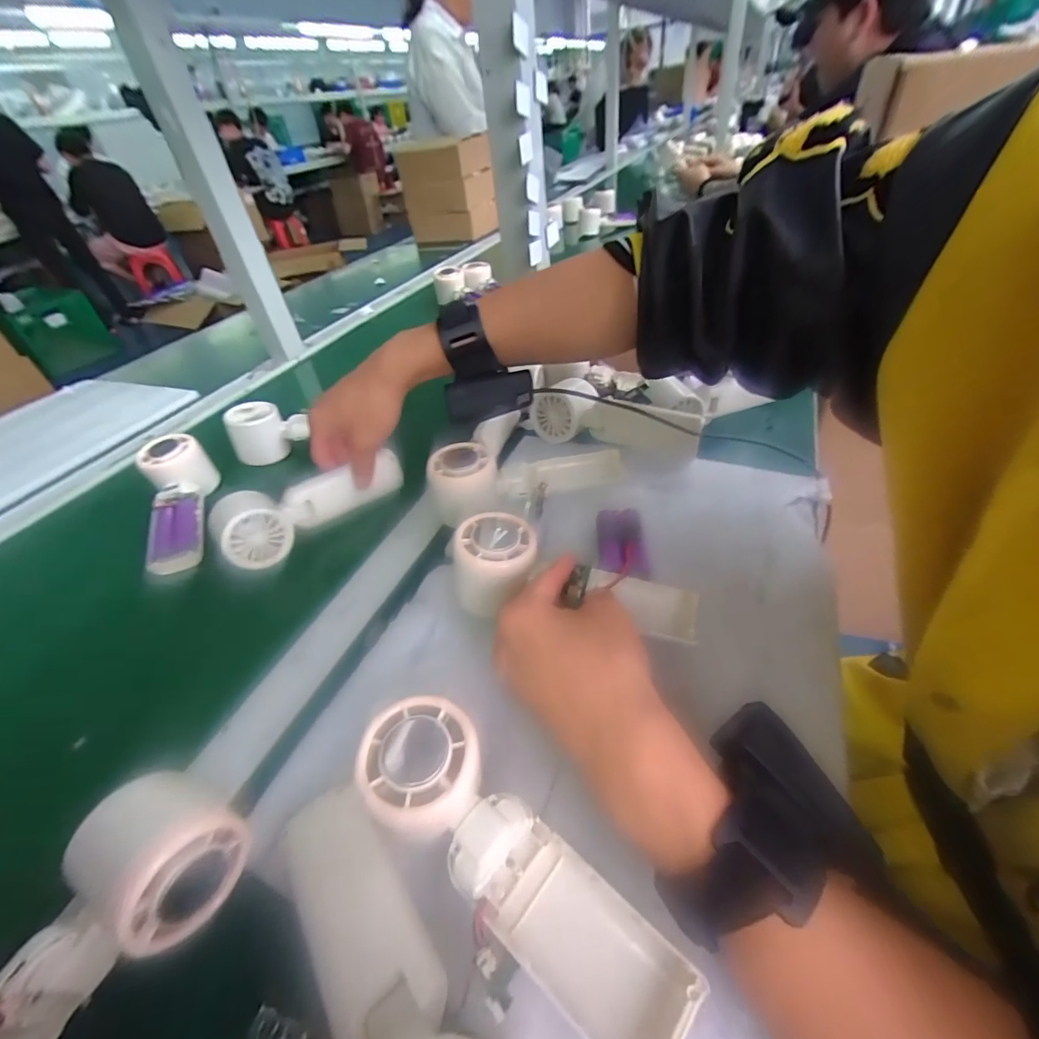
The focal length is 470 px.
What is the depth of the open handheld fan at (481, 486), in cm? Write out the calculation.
Edges: (433, 502), (617, 450)
True size ≈ 16.7 cm
Apparent size = sqrt((617 - 433)^2 + (502 - 450)^2) = 191 px
Distance from the camera = focal length * true size / apparent size = 470 * 16.7 / 191 = 41.1 cm
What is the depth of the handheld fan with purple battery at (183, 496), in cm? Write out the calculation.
Edges: (173, 433), (187, 572)
True size ≈ 13.8 cm
Apparent size = sqrt((187 - 173)^2 + (572 - 433)^2) = 140 px
Distance from the camera = focal length * true size / apparent size = 470 * 13.8 / 140 = 46.3 cm
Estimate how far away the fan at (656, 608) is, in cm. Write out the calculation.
Edges: (452, 562), (696, 594)
True size ≈ 16.7 cm
Apparent size = sqrt((696 - 452)^2 + (594 - 562)^2) = 246 px
Distance from the camera = focal length * true size / apparent size = 470 * 16.7 / 246 = 31.9 cm
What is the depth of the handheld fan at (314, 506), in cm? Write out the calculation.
Edges: (211, 536), (403, 478)
True size ≈ 18.1 cm
Apparent size = sqrt((403 - 211)^2 + (536 - 478)^2) = 201 px
Distance from the camera = focal length * true size / apparent size = 470 * 18.1 / 201 = 42.3 cm
